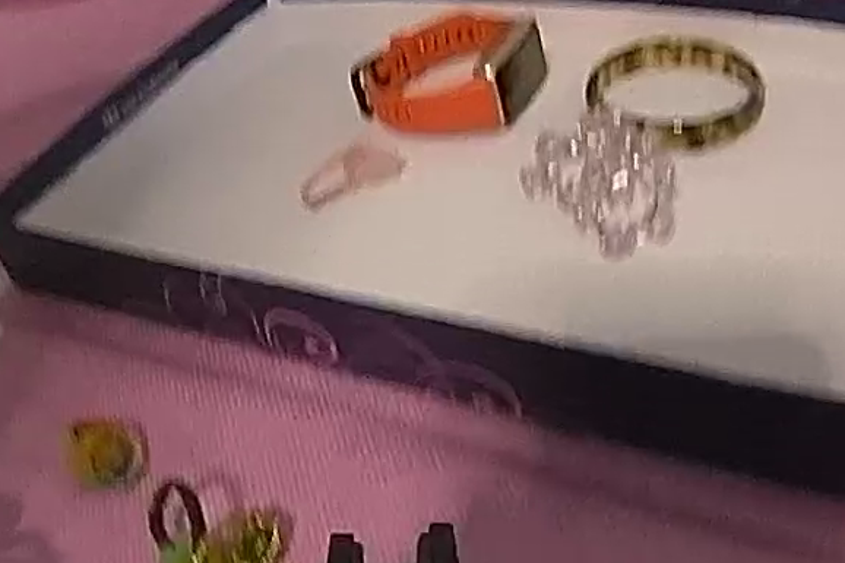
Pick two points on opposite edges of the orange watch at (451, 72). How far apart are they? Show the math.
Real size ≈ 7.0 cm
Endpoints: (354, 72), (546, 72)
Size in pixels = 546 - 354 = 192 px
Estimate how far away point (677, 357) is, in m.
0.213
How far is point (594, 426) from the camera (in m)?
0.197
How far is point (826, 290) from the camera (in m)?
0.216
